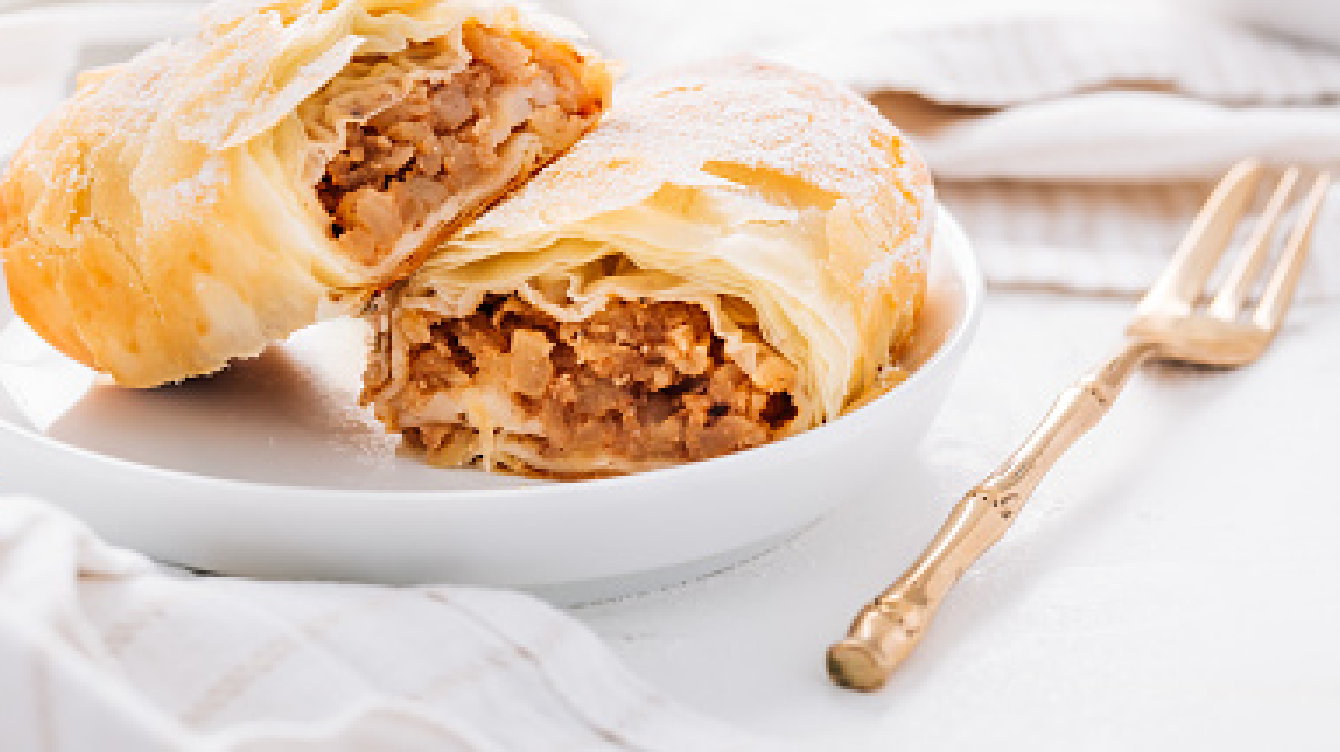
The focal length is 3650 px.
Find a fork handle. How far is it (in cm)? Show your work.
Location: (974, 529)
Opposite edges: (837, 683), (1138, 344)
Span in pixels = sqrt((1138 - 837)^2 + (683 - 344)^2) = 453 px
True span ≈ 6.5 cm
Depth = focal length * true span / span in pixels = 3650 * 6.5 / 453 = 52.4 cm
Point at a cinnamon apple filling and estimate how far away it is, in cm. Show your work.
Location: (586, 386)
Opposite edges: (372, 386), (792, 386)
Span in pixels = 792 - 372 = 420 px
True span ≈ 6.4 cm
Depth = focal length * true span / span in pixels = 3650 * 6.4 / 420 = 55.6 cm
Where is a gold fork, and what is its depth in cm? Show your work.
Location: (1093, 393)
Opposite edges: (834, 680), (1324, 176)
Span in pixels = sqrt((1324 - 834)^2 + (680 - 176)^2) = 703 px
True span ≈ 11.0 cm
Depth = focal length * true span / span in pixels = 3650 * 11.0 / 703 = 57.1 cm
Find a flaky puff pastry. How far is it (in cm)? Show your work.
Location: (285, 162)
Opposite edges: (12, 288), (565, 29)
Span in pixels = sqrt((565 - 12)^2 + (288 - 29)^2) = 611 px
True span ≈ 9.5 cm
Depth = focal length * true span / span in pixels = 3650 * 9.5 / 611 = 56.8 cm
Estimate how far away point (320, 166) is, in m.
0.568
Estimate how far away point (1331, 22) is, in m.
0.728
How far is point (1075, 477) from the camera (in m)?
0.572
